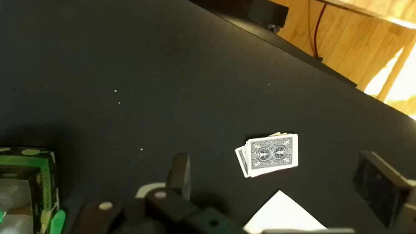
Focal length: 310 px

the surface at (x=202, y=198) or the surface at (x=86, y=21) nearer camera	The surface at (x=86, y=21)
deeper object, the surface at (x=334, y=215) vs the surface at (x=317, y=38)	The surface at (x=317, y=38)
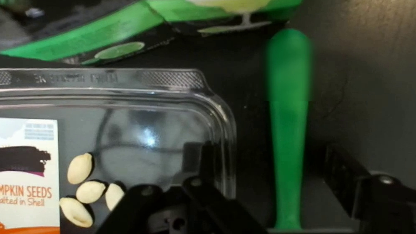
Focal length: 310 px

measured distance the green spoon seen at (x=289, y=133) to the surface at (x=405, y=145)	64 mm
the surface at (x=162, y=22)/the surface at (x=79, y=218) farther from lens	The surface at (x=79, y=218)
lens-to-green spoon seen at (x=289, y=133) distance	162 mm
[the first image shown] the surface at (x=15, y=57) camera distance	466 mm
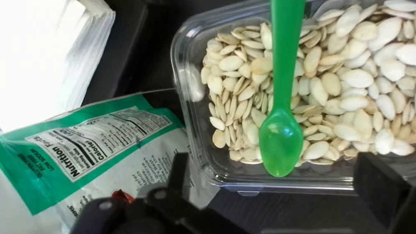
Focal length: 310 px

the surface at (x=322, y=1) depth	198 mm
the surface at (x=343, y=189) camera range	234 mm
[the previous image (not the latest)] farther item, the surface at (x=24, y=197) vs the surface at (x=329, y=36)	The surface at (x=24, y=197)
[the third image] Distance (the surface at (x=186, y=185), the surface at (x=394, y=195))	87 mm
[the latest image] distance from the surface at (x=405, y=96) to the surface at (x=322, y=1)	89 mm
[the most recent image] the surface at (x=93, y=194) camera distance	210 mm
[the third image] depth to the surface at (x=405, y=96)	211 mm
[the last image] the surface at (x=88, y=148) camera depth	227 mm
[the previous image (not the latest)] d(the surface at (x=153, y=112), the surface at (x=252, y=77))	59 mm
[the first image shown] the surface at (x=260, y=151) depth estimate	551 mm
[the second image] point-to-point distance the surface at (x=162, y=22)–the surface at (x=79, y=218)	127 mm
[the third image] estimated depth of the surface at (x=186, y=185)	136 mm
